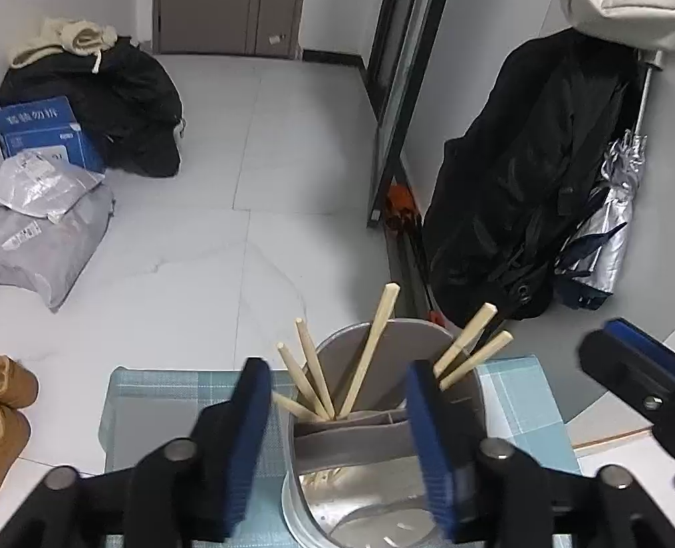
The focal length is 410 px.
**Question:** Give me the range from the camera to the surface at (246, 27). Report lengths in inches. Number only.
**Answer:** 79.7

**Question:** What's the distance from my viewpoint to the grey utensil holder @ (371, 491)? Report lengths in inches. Number only.
**Answer:** 11.4

**Question:** Check the photo: how much farther is the surface at (279, 101) than the surface at (649, 172)? Report lengths in inches. Number only.
**Answer:** 52.9

**Question:** How far back is the surface at (438, 120) relative to the surface at (496, 343), as seen by the camera? Report lengths in inches. Number only.
**Answer:** 33.3

**Question:** what's the real distance the surface at (669, 180) to the grey utensil holder @ (371, 491)
Report lengths in inches. Number only.
**Answer:** 18.1

**Question:** Find the depth of the surface at (212, 5). Report lengths in inches. Number only.
**Answer:** 74.5

**Question:** Find the distance between the surface at (669, 180) and the camera. Report lengths in inches. Number only.
**Answer:** 13.9

**Question:** Please give distance of the surface at (649, 172) from the surface at (212, 5). Report lengths in inches. Number only.
**Answer:** 91.4

